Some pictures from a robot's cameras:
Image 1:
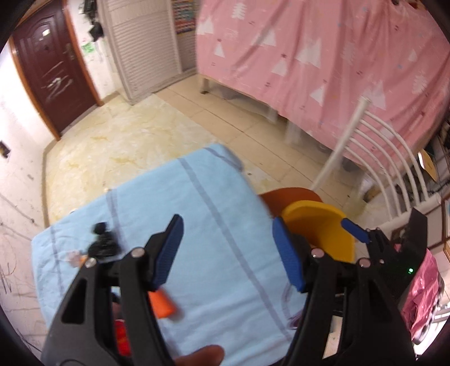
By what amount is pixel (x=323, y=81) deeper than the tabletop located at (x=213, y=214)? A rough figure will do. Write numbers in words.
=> Five hundred ninety-six millimetres
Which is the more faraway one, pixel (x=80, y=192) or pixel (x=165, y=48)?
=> Pixel (x=165, y=48)
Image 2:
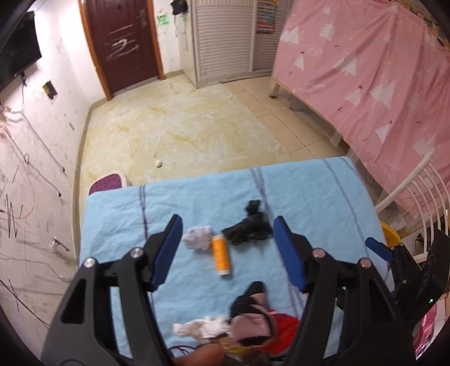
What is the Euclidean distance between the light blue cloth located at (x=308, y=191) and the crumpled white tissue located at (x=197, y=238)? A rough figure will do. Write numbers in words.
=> Two hundred nine millimetres
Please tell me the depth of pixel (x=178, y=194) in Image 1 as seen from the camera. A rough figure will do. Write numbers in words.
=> Two hundred eighty-eight millimetres
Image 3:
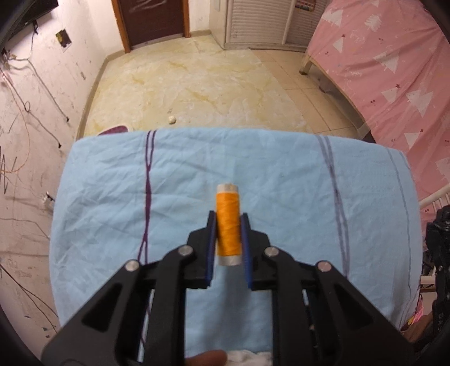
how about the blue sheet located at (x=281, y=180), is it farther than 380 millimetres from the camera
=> No
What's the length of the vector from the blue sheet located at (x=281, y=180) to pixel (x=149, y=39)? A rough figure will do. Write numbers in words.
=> Two thousand five hundred forty-eight millimetres
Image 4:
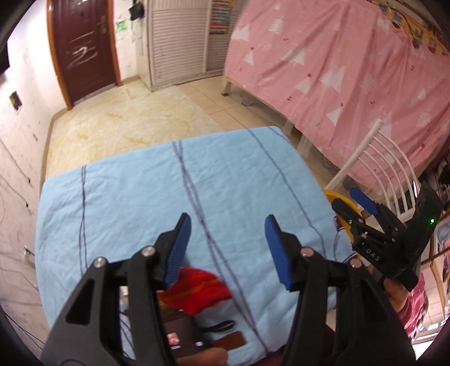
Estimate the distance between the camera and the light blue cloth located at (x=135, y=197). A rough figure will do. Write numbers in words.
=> Two hundred fifty-two millimetres
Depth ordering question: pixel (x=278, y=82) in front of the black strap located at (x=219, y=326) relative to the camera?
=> No
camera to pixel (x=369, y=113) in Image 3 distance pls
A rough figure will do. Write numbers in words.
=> Nine hundred one millimetres
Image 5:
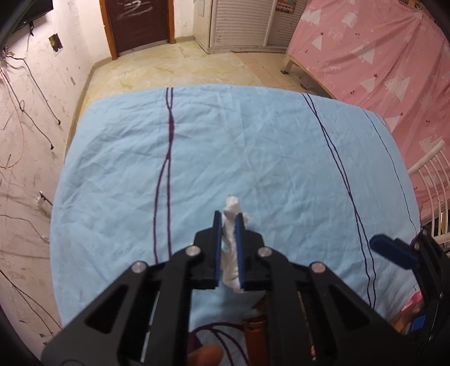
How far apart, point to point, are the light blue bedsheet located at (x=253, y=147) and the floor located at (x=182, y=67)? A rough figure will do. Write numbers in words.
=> One thousand seven hundred fifty-seven millimetres
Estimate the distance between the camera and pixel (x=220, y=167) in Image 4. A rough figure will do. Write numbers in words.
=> Three hundred twelve millimetres
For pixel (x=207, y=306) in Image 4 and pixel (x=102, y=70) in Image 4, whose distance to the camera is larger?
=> Pixel (x=102, y=70) in Image 4
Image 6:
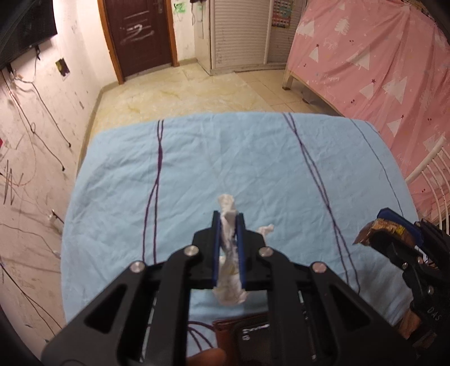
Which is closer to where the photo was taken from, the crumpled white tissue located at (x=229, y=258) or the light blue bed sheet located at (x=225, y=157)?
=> The crumpled white tissue
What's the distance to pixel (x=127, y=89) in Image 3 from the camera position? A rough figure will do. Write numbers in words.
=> One thousand two hundred sixty-eight millimetres
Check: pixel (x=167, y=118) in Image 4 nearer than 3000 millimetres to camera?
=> Yes
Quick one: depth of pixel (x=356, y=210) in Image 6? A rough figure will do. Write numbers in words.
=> One hundred eighty-three millimetres
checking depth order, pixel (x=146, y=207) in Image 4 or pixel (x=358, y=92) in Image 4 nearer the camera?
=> Pixel (x=146, y=207) in Image 4
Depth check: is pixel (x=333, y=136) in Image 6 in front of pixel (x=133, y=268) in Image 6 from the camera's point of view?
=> No
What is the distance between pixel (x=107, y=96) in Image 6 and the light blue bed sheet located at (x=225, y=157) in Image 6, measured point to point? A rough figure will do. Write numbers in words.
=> Two thousand four hundred thirty-three millimetres
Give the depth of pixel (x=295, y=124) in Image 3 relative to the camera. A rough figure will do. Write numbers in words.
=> One thousand one hundred ninety millimetres
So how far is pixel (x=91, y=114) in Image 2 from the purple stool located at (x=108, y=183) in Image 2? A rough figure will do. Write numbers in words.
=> One thousand five hundred fifteen millimetres
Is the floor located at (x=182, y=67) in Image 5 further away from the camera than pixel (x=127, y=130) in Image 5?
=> Yes
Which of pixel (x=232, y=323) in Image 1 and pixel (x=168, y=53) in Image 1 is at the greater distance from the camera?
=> Pixel (x=168, y=53) in Image 1
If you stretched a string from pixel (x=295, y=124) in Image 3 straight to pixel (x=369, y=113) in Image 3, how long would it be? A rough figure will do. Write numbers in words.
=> Six hundred thirty-two millimetres
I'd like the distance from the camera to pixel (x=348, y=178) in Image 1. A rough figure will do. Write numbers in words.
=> One thousand one hundred eighty millimetres
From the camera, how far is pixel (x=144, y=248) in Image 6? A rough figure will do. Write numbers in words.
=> One hundred fifty-four millimetres
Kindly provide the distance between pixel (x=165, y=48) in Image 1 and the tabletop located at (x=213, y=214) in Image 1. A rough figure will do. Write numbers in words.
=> Two thousand one hundred fifty-three millimetres
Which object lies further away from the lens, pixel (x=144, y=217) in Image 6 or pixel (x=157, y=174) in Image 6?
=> Pixel (x=157, y=174) in Image 6
